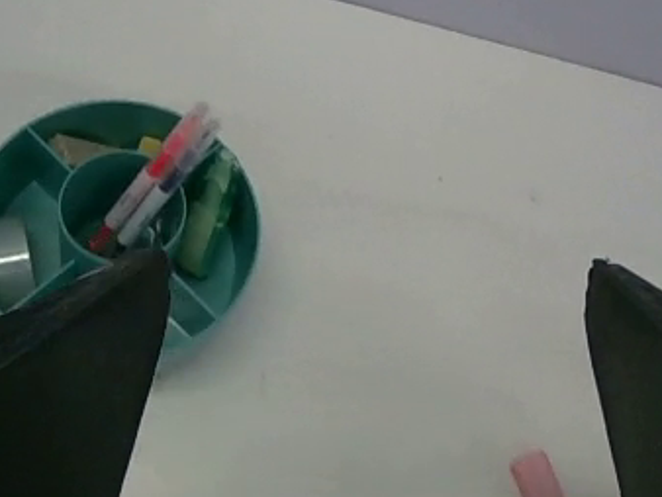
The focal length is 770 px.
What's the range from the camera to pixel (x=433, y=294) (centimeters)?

55.8 cm, roughly.

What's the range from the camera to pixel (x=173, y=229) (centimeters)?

41.9 cm, roughly.

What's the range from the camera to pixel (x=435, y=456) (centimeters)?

52.0 cm, roughly.

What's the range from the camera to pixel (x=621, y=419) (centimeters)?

12.2 cm, roughly.

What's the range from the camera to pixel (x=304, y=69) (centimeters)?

59.2 cm, roughly.

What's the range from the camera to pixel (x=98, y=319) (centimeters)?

12.2 cm, roughly.

